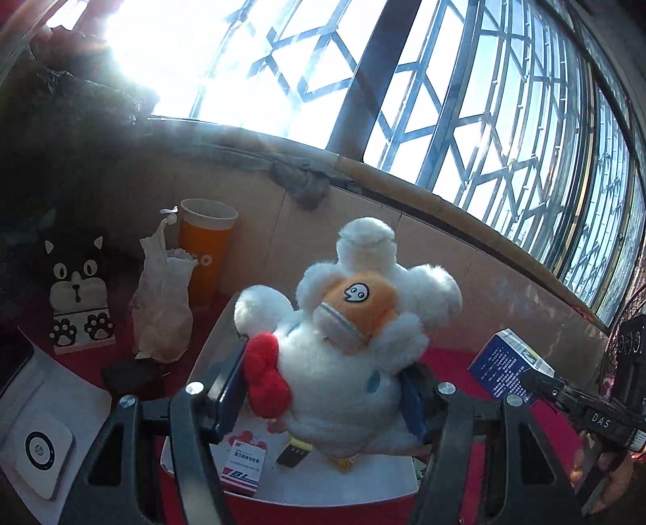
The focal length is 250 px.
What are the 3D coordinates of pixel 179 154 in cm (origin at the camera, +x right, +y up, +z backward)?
(-23.6, 20.0, -33.5)

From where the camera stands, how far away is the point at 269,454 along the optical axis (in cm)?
21.2

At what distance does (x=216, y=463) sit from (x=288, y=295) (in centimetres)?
31.9

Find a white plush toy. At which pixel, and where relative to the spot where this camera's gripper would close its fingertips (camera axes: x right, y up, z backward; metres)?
(347, 335), offset (0.010, 0.013, 0.046)

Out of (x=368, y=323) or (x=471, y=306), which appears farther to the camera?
(x=471, y=306)

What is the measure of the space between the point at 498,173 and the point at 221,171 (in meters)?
0.793

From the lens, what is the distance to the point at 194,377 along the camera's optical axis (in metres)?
0.226

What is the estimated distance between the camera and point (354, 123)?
46.6cm

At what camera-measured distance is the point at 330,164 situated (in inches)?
15.55

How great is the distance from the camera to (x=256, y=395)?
0.273 ft

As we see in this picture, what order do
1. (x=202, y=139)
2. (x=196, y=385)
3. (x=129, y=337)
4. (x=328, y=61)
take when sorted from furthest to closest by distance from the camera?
1. (x=328, y=61)
2. (x=202, y=139)
3. (x=129, y=337)
4. (x=196, y=385)

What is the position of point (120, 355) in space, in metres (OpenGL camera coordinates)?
(-0.257, -0.105, -0.231)

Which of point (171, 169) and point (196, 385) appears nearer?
point (196, 385)

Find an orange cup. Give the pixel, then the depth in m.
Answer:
(206, 250), 0.321 m

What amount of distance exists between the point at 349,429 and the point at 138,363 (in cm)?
23.8

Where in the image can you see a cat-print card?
[78,290]

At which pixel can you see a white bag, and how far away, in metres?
(161,307), 0.219 metres

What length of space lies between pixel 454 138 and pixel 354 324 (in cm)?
74.0

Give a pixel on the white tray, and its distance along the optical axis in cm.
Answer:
[201, 355], 25.6 cm

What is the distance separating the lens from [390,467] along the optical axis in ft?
0.753

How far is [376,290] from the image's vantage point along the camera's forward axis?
9.0 cm

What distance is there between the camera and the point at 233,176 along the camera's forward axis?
0.365 meters
